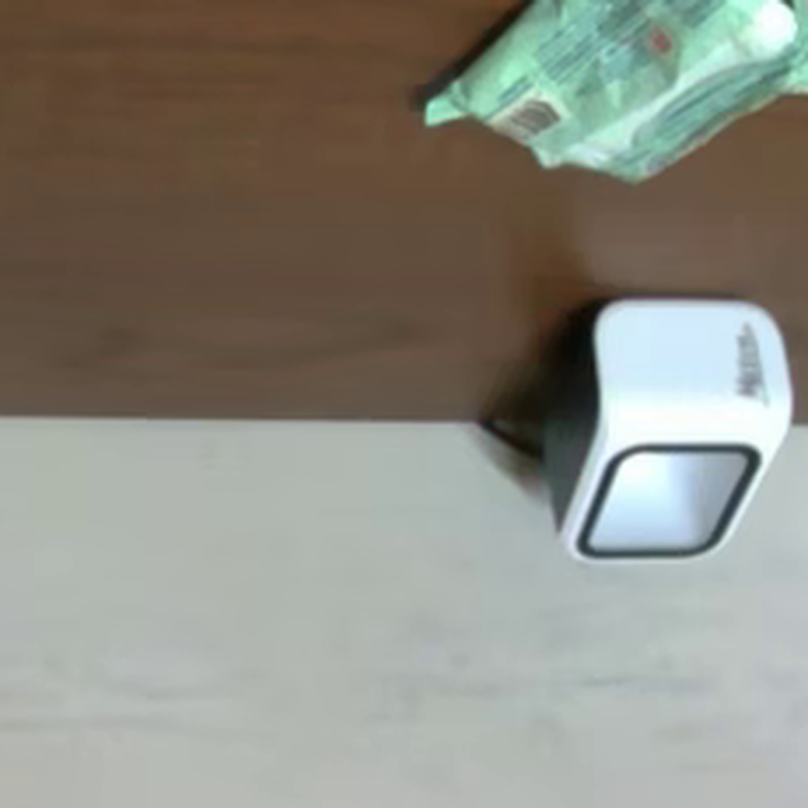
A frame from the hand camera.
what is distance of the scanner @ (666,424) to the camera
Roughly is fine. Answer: ~48 cm
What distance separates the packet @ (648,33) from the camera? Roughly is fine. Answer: ~31 cm
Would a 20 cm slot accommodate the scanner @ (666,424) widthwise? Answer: yep
